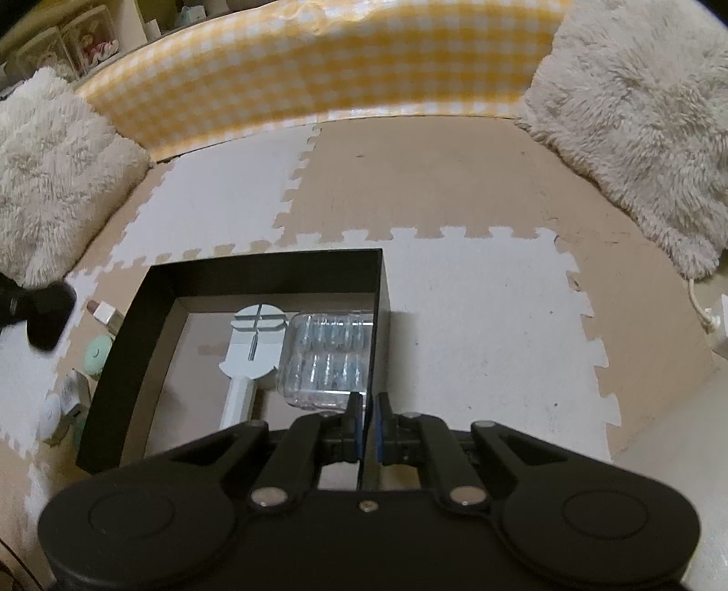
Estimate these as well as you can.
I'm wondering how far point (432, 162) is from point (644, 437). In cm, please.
36.9
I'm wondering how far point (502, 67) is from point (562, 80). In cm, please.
11.4
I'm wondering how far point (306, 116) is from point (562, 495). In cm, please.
59.3
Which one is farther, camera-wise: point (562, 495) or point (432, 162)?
point (432, 162)
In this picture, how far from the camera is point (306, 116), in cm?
49.2
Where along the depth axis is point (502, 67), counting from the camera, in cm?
37.6
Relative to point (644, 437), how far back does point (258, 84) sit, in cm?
24.3
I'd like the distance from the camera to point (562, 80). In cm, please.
30.0
